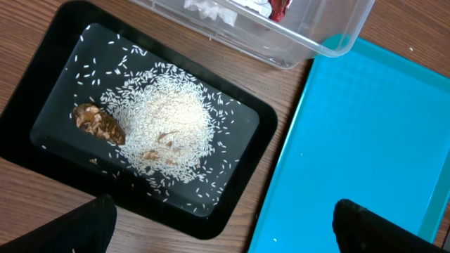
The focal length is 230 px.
Where does the black tray located at (35, 119) sit laterally compared with the fingertips? (Unit: mm) Use signs: + is right.
Answer: -224
In gripper-forward terms, how far away is the black tray located at (35, 119) from the tips? (Unit: mm)
Answer: 172
